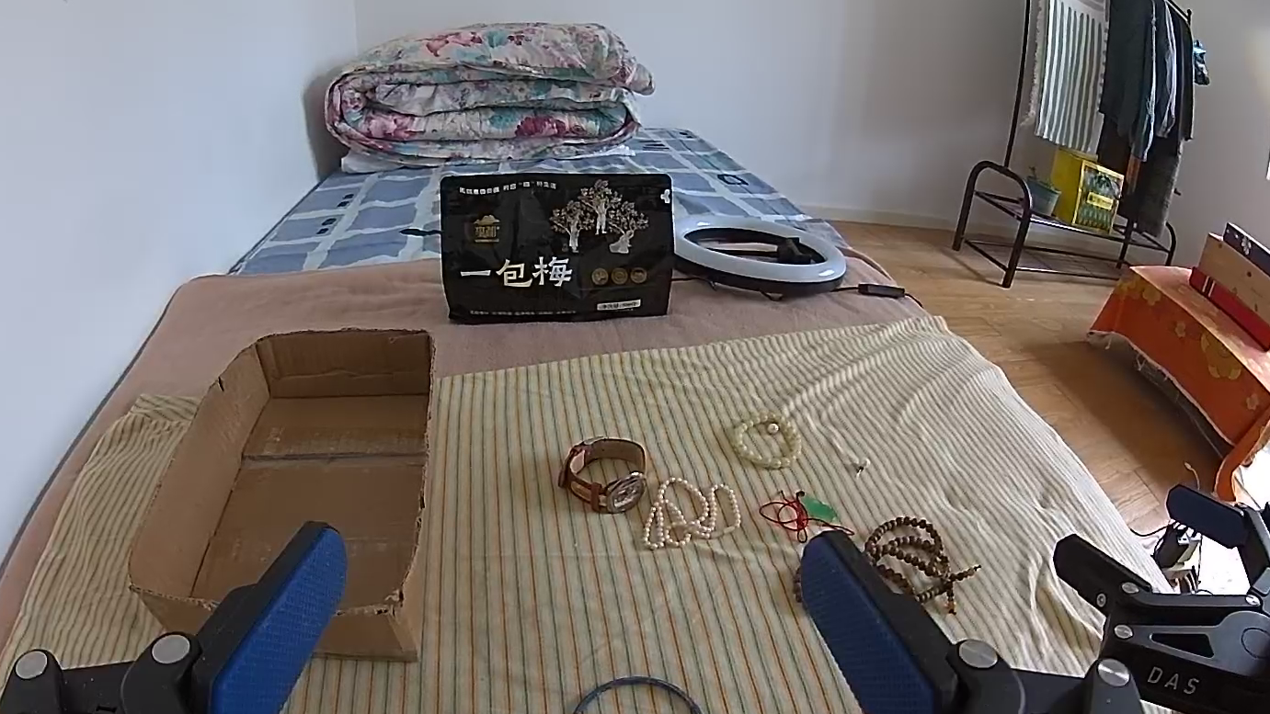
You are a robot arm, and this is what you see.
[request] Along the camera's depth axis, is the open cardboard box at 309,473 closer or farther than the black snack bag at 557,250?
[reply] closer
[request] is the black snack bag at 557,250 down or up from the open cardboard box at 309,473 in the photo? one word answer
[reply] up
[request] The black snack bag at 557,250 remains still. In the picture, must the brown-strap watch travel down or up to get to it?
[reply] up
